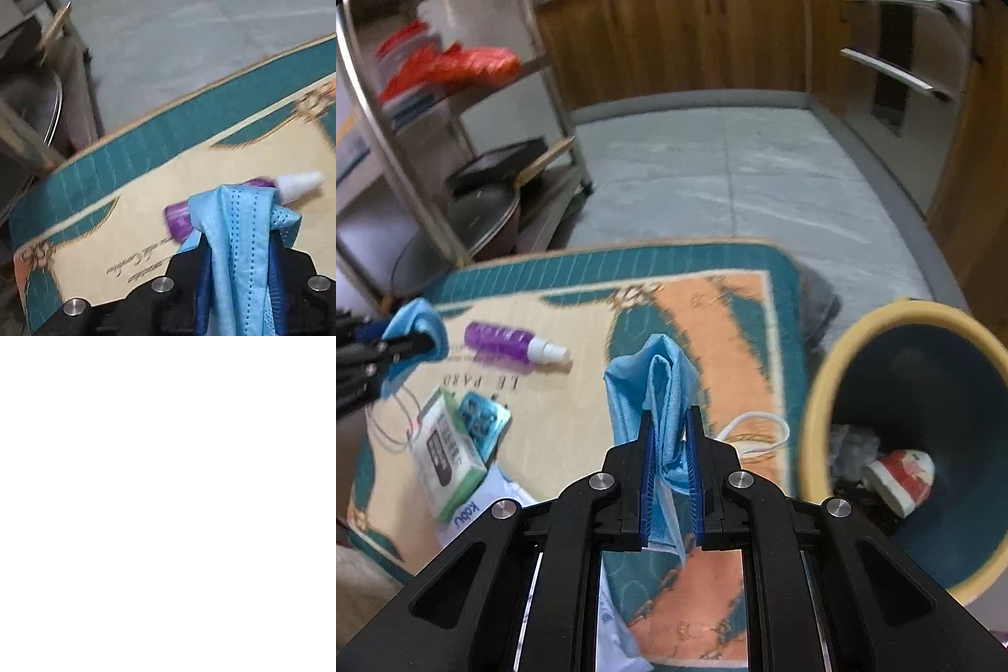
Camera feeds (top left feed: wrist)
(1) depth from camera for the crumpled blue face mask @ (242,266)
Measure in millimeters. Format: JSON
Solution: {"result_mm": 96}
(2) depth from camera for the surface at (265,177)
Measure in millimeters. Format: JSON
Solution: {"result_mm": 238}
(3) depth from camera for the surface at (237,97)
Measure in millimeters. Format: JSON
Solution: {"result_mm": 279}
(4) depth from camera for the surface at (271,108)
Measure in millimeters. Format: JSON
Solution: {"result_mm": 262}
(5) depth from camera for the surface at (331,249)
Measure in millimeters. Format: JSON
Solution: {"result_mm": 192}
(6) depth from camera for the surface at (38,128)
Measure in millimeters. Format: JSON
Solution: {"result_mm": 372}
